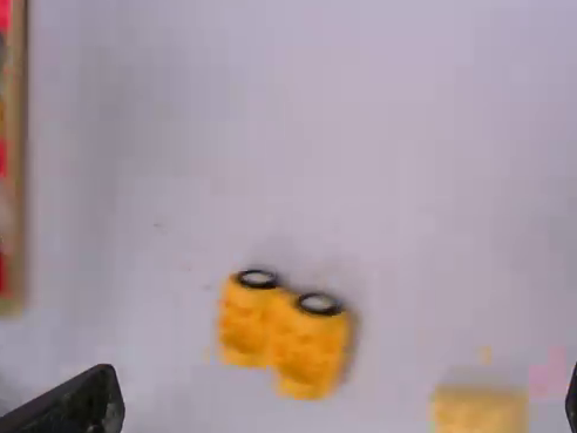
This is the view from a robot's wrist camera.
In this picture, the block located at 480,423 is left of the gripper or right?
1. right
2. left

1

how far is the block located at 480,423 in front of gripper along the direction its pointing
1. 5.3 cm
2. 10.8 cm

2

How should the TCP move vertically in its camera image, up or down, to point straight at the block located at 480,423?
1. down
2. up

1

